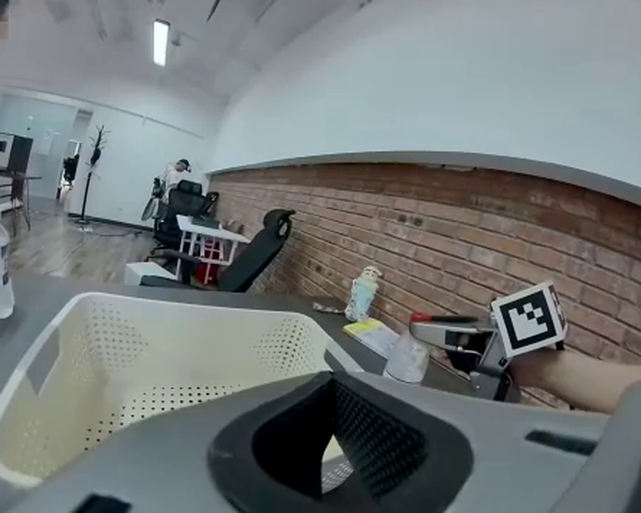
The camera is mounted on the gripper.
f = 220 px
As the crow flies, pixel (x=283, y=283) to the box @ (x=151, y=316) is 118.6 centimetres.
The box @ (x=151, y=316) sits 26.1 centimetres from the camera.
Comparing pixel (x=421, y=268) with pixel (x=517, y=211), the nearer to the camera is pixel (x=517, y=211).
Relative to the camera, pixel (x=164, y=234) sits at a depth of 242.3 centimetres.
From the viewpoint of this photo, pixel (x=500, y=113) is 48.2 centimetres away.
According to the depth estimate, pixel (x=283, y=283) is 144.3 centimetres from the camera.
